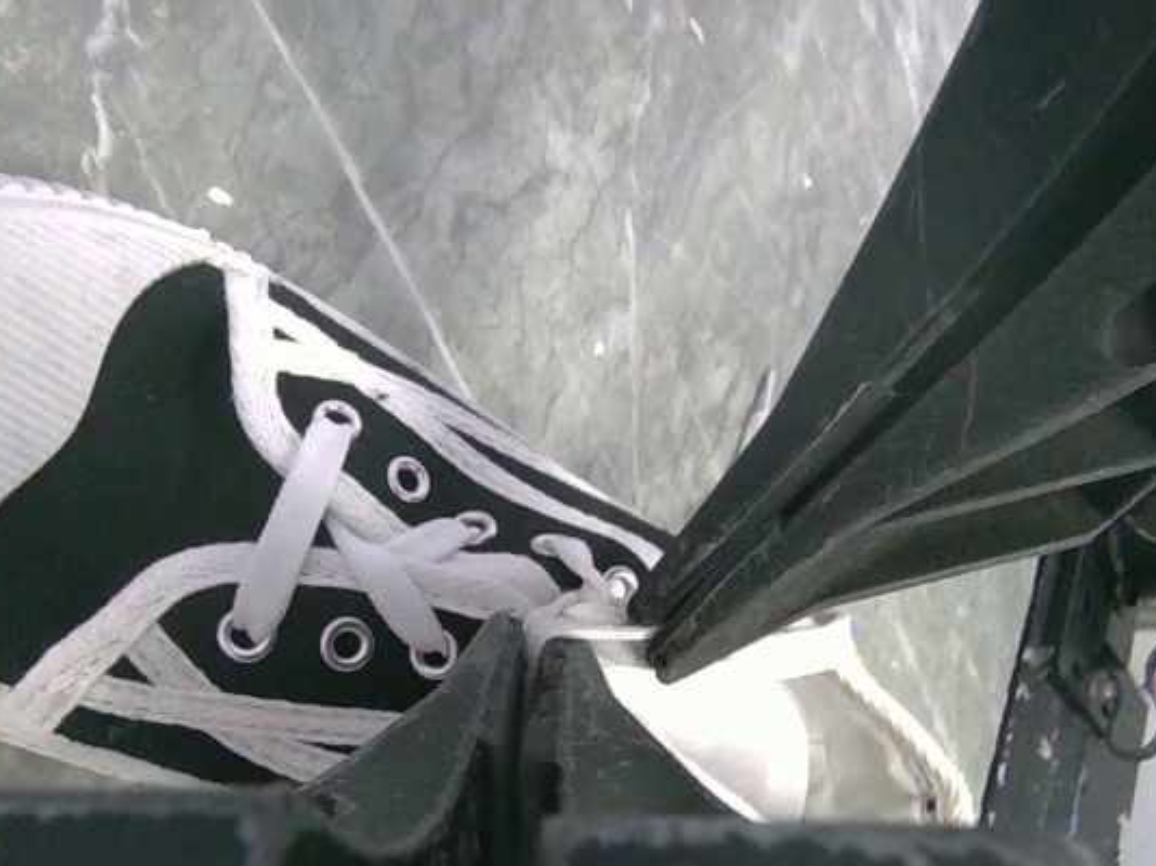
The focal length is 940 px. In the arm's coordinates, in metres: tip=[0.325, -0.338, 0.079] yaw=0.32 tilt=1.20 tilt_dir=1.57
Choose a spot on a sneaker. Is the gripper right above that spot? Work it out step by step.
Sneaker: pixel (96, 499)
Going straight down, the gripper lands at: (339, 653)
Gap right in the picture ≈ -0.060 m
Gap up in the picture ≈ 0.018 m
Picture right, in the arm's axes = (cos(yaw), sin(yaw)) = (cos(0.32), sin(0.32)) = (0.949, 0.315)
Picture up, in the arm's axes = (-sin(yaw), cos(yaw)) = (-0.315, 0.949)
Move = gap right × picture right + gap up × picture up = -0.060 × (0.949, 0.315) + 0.018 × (-0.315, 0.949) = (-0.063, -0.002) m
Target = tip + move = (0.325, -0.338) + (-0.063, -0.002) = (0.262, -0.340) m
Length of the move = √((-0.063)² + (-0.002)²) = 0.063 m
Lined up (within 0.02 m)? 0.063 ≥ 0.02, so no
